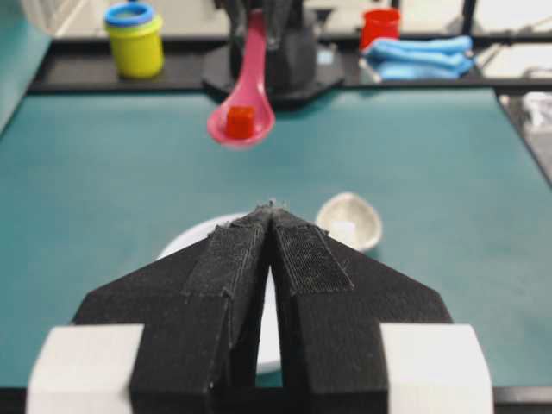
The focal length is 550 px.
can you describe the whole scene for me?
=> a dark gripper with white parts reaches in over a teal table, with a white plate and a small pale bowl in front of it. a pink spoon-like tool holding a small orange-red block hangs over the table further back. along the far edge there's a yellow and blue container, a red container and a folded blue cloth.
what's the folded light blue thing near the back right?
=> a cloth or towel
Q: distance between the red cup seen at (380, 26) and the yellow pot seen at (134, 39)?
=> 38.4cm
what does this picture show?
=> a gripper's view of a teal table with a white plate, a small bowl and a pink spoon-like tool carrying an orange-red block.
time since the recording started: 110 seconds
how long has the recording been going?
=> it's been going for 110 seconds.
